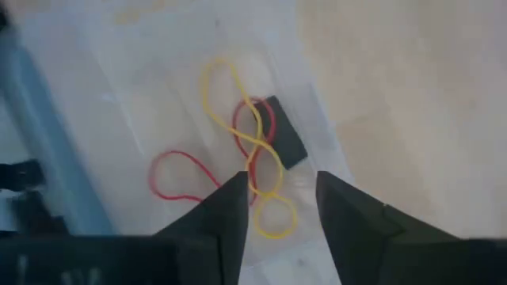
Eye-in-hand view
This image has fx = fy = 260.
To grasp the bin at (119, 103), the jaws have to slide left.
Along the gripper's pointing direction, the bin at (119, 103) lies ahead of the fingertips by 3.9 inches.
